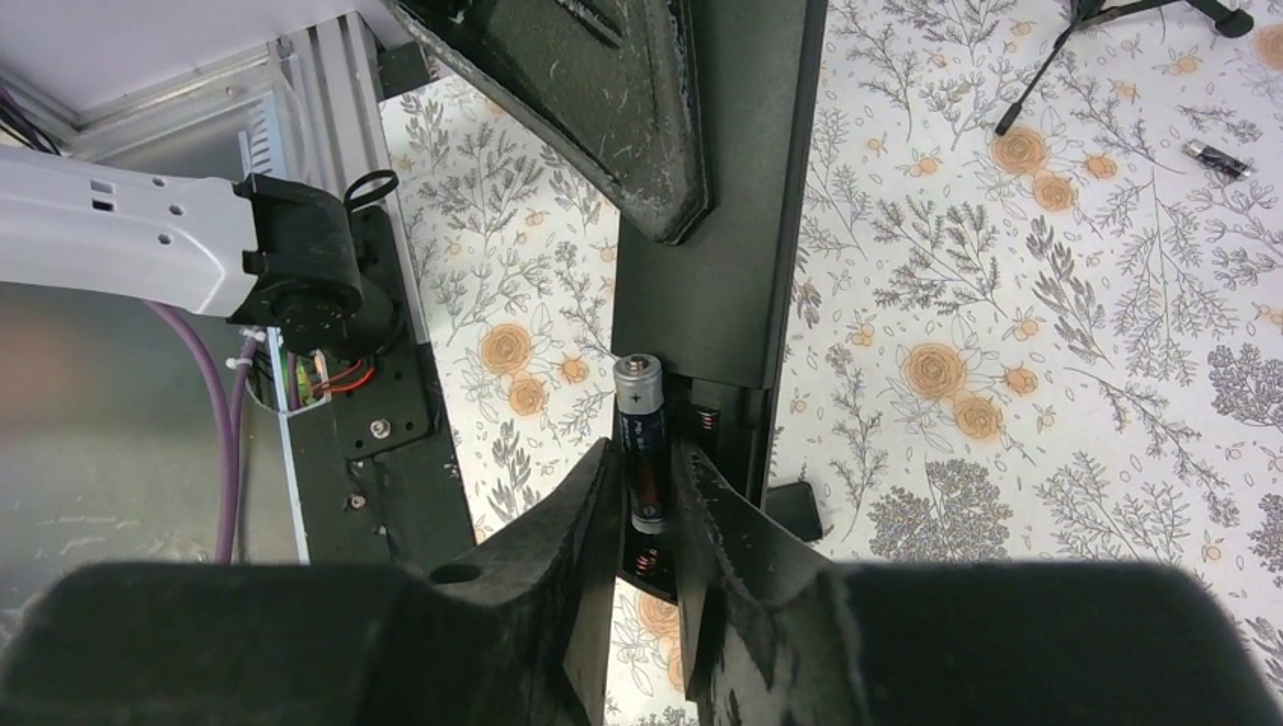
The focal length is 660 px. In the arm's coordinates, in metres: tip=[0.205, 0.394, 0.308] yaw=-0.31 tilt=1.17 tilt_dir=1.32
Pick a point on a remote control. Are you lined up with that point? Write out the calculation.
Remote control: at (726, 227)
Going straight down, the gripper lands at: (644, 450)
Offset right in the picture: about 0.021 m
Offset up in the picture: about 0.036 m
Picture right, in the arm's axes = (cos(yaw), sin(yaw)) = (cos(-0.31), sin(-0.31)) = (0.952, -0.305)
Picture up, in the arm's axes = (-sin(yaw), cos(yaw)) = (0.305, 0.952)
Move = offset right * picture right + offset up * picture up = 0.021 * (0.952, -0.305) + 0.036 * (0.305, 0.952) = (0.031, 0.028) m
Target = tip + move = (0.205, 0.394) + (0.031, 0.028) = (0.236, 0.422) m
Length of the move = sqrt(0.031^2 + 0.028^2) = 0.042 m
Lined up (within 0.02 m)? 0.042 >= 0.02, so no
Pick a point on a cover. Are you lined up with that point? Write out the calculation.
Cover: at (798, 511)
Going straight down, the gripper lands at: (644, 450)
Offset right in the picture: about 0.058 m
Offset up in the picture: about 0.007 m (measured in the arm's xy plane; from this camera angle, the point appears below the landing spot)
Picture right, in the arm's axes = (cos(yaw), sin(yaw)) = (cos(-0.31), sin(-0.31)) = (0.952, -0.305)
Picture up, in the arm's axes = (-sin(yaw), cos(yaw)) = (0.305, 0.952)
Move = offset right * picture right + offset up * picture up = 0.058 * (0.952, -0.305) + 0.007 * (0.305, 0.952) = (0.057, -0.011) m
Target = tip + move = (0.205, 0.394) + (0.057, -0.011) = (0.262, 0.383) m
Length of the move = sqrt(0.057^2 + (-0.011)^2) = 0.058 m
Lined up (within 0.02 m)? 0.058 >= 0.02, so no
